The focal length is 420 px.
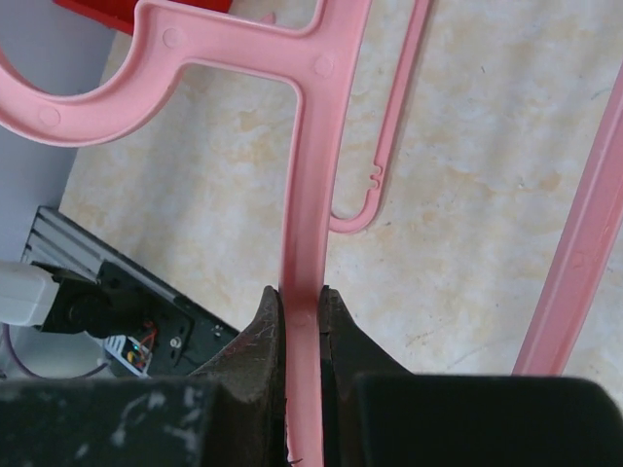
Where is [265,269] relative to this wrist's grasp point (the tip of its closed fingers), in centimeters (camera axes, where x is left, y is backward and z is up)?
(5.5, -35.4, -2.1)

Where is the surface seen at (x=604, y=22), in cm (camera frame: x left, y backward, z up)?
(-25.5, -35.6, 18.3)

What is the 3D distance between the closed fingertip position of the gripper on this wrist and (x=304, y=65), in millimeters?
75

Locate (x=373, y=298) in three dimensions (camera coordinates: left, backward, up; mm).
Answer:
(-64, -435, -67)

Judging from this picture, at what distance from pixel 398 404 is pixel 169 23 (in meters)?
0.132

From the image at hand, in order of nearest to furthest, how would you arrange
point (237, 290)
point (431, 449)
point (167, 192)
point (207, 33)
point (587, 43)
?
point (431, 449), point (207, 33), point (587, 43), point (237, 290), point (167, 192)

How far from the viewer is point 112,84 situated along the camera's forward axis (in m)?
0.130

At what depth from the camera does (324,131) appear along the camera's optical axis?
13.0cm

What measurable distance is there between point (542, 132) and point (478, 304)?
0.544 ft

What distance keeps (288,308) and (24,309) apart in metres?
0.426

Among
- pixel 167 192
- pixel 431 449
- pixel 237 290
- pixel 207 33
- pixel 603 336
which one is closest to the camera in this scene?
pixel 431 449

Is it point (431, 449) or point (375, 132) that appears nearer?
point (431, 449)

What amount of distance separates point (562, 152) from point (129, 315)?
52.0cm

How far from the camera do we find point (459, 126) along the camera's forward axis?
1.338ft

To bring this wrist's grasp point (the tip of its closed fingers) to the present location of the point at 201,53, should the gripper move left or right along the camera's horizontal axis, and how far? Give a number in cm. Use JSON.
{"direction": "left", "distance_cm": 3.3}

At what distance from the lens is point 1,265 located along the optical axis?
0.418 metres

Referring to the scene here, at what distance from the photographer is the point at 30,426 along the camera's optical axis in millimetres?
31

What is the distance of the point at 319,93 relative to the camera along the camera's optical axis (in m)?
0.128

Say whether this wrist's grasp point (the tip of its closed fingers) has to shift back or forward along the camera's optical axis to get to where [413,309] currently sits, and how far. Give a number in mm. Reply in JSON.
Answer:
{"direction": "forward", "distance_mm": 265}

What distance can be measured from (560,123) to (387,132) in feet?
0.525

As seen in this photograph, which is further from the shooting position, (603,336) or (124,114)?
(603,336)

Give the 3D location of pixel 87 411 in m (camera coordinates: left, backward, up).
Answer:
(0.017, -0.032, -0.014)

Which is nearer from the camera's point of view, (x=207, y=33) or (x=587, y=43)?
(x=207, y=33)

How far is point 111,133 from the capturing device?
5.35 inches

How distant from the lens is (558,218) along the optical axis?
0.360 meters

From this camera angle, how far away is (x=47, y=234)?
2.364ft

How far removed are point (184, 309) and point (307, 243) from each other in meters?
0.455
